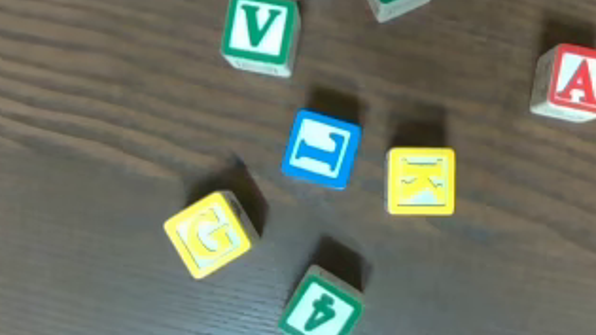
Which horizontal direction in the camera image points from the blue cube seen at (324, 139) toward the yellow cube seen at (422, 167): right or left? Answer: Right
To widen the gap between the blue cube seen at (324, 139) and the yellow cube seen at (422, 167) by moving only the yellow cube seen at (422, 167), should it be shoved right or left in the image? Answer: Right
